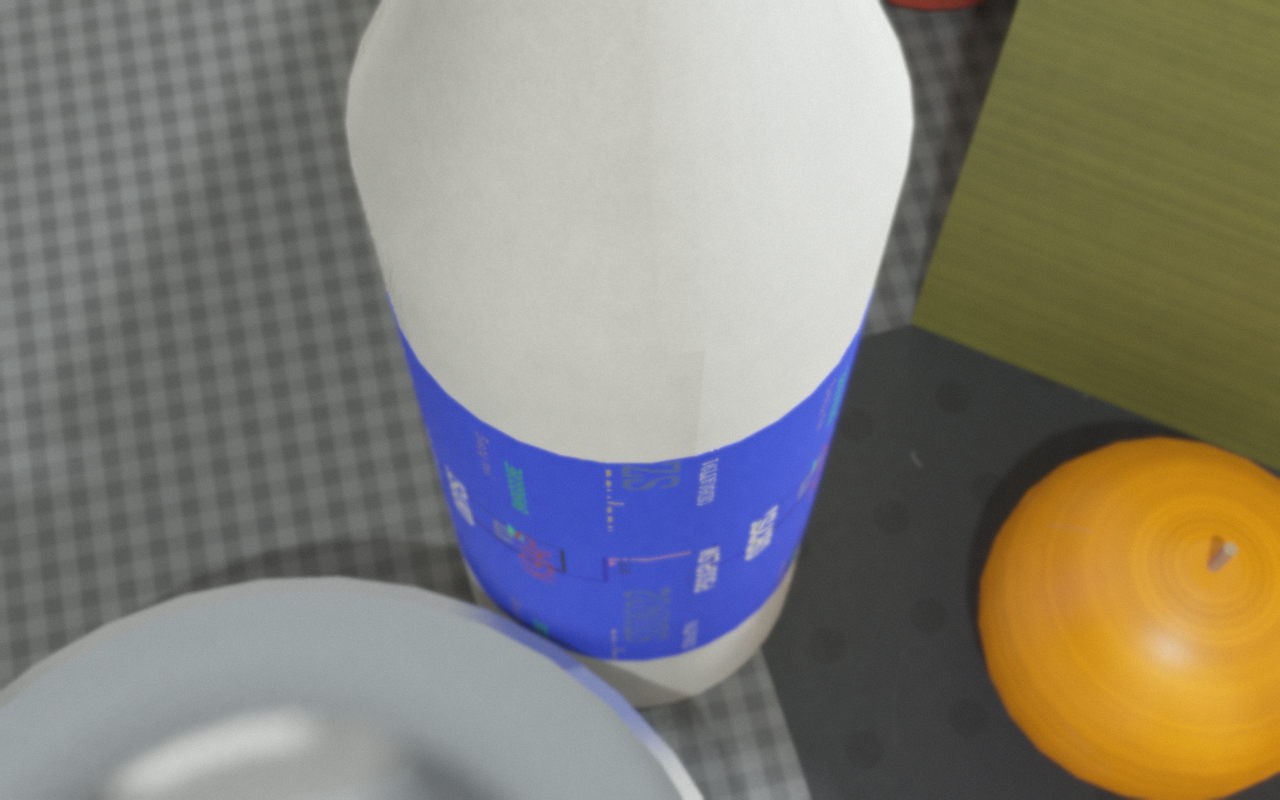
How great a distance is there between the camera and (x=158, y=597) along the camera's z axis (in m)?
0.394

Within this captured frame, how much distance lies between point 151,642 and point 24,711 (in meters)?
0.027

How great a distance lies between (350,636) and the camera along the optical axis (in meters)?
0.351

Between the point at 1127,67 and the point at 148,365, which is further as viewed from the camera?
the point at 148,365

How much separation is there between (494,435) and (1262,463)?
23.2cm

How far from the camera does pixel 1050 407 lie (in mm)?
414

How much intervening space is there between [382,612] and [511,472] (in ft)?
0.301

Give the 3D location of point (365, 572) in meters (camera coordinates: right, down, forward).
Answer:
(-0.064, 0.040, 0.397)

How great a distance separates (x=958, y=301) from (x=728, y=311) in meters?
0.204

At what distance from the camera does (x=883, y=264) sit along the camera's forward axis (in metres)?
0.430

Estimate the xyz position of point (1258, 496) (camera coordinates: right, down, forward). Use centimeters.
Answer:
(12.2, 1.9, 33.6)

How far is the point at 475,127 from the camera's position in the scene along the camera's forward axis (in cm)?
19.8

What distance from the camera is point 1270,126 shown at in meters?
0.305

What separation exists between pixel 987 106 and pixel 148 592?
0.217 m

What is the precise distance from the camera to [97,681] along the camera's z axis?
0.341 metres

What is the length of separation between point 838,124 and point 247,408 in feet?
0.795

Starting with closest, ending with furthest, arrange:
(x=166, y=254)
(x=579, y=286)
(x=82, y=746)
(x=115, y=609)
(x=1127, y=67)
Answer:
(x=579, y=286) → (x=1127, y=67) → (x=82, y=746) → (x=115, y=609) → (x=166, y=254)

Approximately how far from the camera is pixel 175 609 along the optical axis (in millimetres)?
337

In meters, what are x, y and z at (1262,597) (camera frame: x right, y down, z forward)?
(0.119, 0.038, 0.324)

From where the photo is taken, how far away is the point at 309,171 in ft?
1.445

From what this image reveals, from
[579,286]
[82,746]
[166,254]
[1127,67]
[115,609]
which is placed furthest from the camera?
[166,254]

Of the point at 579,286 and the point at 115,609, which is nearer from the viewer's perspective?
the point at 579,286

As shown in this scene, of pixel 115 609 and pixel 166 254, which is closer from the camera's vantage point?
pixel 115 609
